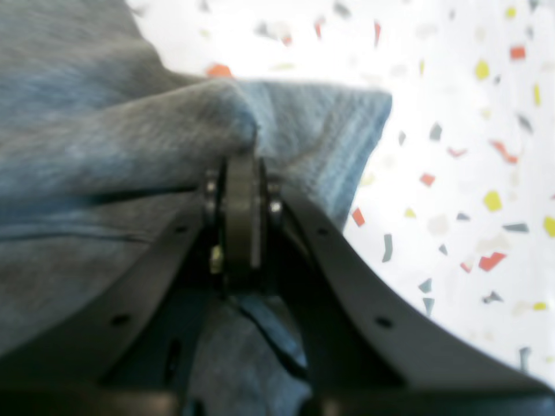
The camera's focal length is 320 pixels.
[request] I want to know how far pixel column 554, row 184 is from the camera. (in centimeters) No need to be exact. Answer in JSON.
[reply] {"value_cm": 19}
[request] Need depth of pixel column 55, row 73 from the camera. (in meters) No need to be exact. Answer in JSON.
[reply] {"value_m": 0.11}
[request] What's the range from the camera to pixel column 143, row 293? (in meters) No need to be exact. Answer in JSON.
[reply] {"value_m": 0.06}
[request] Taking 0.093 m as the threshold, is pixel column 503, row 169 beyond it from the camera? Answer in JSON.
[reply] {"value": true}
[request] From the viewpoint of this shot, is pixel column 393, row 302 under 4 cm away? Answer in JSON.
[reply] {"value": false}
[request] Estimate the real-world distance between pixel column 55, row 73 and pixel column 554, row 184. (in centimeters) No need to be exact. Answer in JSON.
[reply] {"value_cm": 25}
